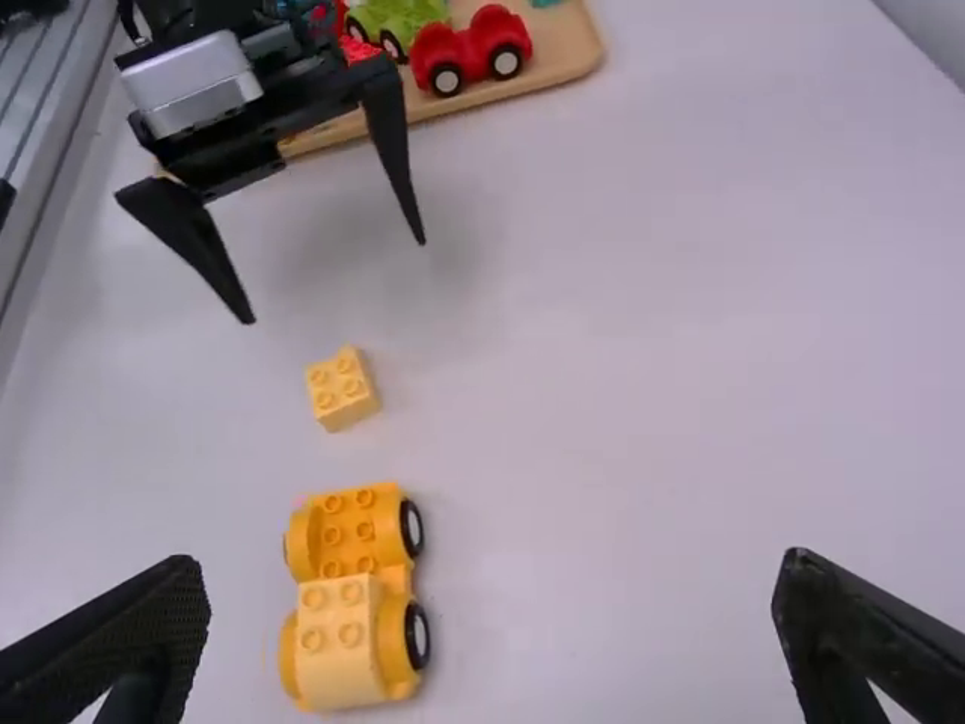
After releasing the red toy car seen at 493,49, which way in the camera image should the wrist move to get to the studded yellow block seen at 343,392, left or right? left
To bring the camera into contact with one of the black-rimmed wheel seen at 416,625 or the red toy car, which needs less travel? the black-rimmed wheel
If the studded yellow block seen at 343,392 were shoved straight toward the red toy car, which way would it slide in the camera's view, left or right? right
If a cord tied at the lens exactly reached the red toy car, would it be too short for the black-rimmed wheel? no
